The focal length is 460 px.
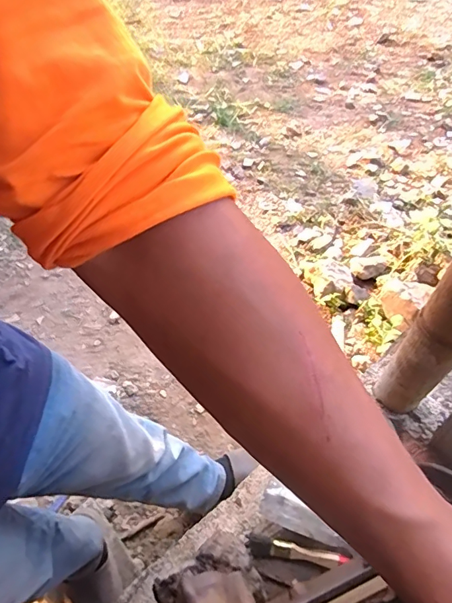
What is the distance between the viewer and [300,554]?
718 mm

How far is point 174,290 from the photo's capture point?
0.636ft

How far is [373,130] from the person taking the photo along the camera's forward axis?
2.193 m

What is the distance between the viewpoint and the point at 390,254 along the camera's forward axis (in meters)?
1.611

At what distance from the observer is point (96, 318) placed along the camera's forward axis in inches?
65.58

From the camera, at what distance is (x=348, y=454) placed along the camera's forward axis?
20.6cm

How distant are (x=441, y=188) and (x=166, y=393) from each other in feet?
4.445

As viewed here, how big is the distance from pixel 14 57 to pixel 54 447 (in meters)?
0.535

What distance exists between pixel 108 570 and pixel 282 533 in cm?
55.7

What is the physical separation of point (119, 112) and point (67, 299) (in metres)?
1.684

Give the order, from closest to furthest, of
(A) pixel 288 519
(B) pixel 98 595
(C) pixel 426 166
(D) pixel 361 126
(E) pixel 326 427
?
1. (E) pixel 326 427
2. (A) pixel 288 519
3. (B) pixel 98 595
4. (C) pixel 426 166
5. (D) pixel 361 126

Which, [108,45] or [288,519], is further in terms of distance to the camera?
[288,519]

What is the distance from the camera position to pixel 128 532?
1198 millimetres

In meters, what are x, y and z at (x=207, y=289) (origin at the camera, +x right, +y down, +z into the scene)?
(-0.007, -0.005, 0.190)

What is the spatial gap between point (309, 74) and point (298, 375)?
2.655 metres

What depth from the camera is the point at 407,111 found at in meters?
2.254

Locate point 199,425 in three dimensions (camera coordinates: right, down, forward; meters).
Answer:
(-0.079, 0.365, 1.361)

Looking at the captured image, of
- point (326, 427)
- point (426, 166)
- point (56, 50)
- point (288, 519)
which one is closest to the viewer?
point (56, 50)

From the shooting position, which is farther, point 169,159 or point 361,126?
point 361,126

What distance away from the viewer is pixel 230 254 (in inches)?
7.45

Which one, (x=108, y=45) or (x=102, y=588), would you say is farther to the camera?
(x=102, y=588)

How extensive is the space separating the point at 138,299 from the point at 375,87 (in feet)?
8.522

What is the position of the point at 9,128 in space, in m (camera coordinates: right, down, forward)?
(-0.077, -0.062, 0.165)
